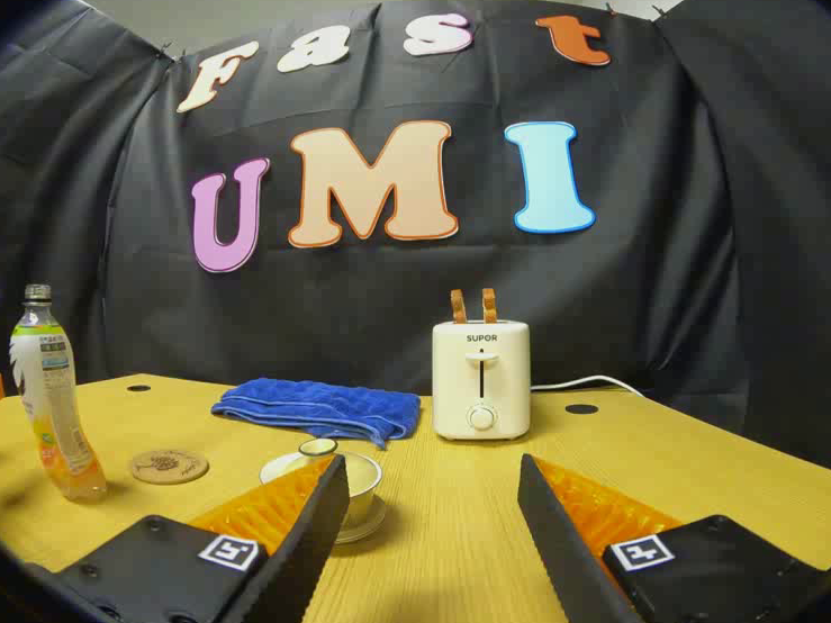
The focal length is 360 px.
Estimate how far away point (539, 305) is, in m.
0.752
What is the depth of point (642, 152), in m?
0.726
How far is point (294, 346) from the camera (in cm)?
82.2
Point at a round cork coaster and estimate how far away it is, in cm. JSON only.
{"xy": [161, 465], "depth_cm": 27.2}
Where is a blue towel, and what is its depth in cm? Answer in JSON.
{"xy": [335, 412], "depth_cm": 49.8}
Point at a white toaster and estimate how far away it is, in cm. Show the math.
Pixel: (480, 350)
Edges: (432, 380), (530, 380)
Size in the image = 530 - 432 = 98 px
Actual size ~ 13.0 cm
Distance from the camera = focal length * actual size / size in the image = 360 * 13.0 / 98 = 47.8 cm
